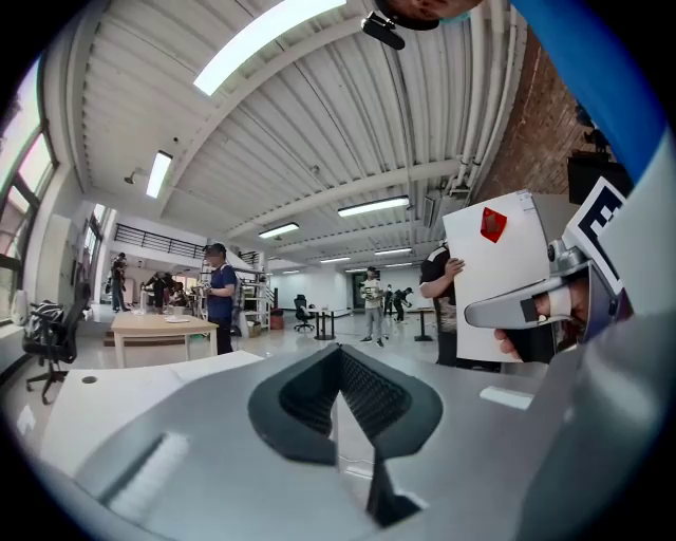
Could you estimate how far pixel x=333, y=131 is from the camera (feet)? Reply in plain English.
About 5.0ft from the camera.
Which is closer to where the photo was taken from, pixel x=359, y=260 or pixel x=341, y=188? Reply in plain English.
Pixel x=341, y=188 is nearer.
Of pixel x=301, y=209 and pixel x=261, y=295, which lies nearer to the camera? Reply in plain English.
Pixel x=301, y=209 is nearer the lens.
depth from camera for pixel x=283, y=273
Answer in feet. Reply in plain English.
Estimated at 20.6ft.
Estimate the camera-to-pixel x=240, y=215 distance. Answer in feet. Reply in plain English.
Depth: 10.8ft.
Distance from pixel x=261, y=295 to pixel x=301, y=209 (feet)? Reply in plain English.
~10.8ft
